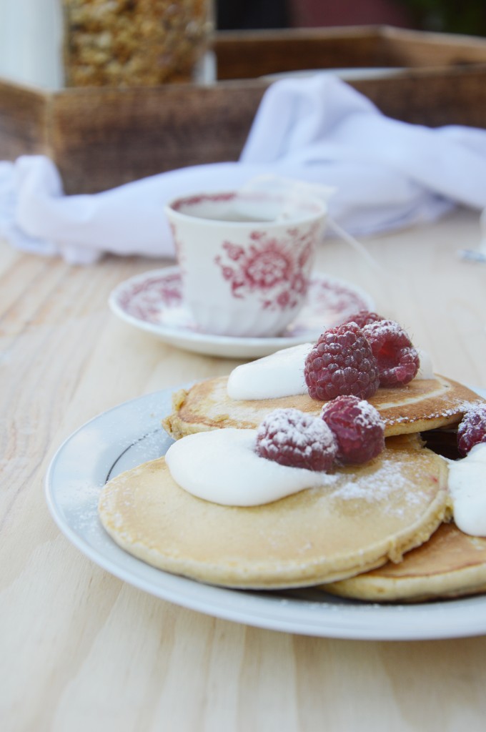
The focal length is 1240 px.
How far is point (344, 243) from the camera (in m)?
0.80
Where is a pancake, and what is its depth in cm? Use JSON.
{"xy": [283, 524], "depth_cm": 39.2}
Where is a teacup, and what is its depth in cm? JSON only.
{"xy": [245, 258], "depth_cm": 58.8}
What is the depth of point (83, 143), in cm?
75.6
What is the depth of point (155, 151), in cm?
77.5
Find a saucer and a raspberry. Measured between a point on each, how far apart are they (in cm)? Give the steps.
Saucer: at (183, 332), depth ~ 57.5 cm
Raspberry: at (296, 439), depth ~ 40.2 cm
Offset across the image ~ 6.0 cm
Depth offset = 57.5 - 40.2 = 17.3 cm
Straight-line distance = sqrt(offset across the image**2 + depth offset**2) = sqrt(6.0**2 + 17.3**2) = 18.3 cm
